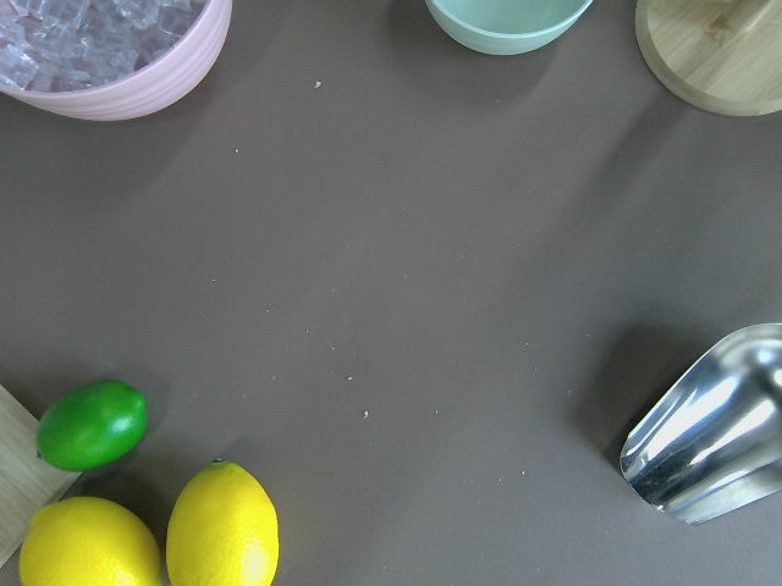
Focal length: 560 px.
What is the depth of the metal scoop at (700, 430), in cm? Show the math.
True size ≈ 10.6 cm
Edge pixels: (700, 358), (700, 523)
Apparent size = 523 - 358 = 165 px
Depth = focal length · true size / apparent size = 560 · 10.6 / 165 = 36.0 cm
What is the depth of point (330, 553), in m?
0.379
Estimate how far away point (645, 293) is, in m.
0.405
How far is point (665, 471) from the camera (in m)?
0.371
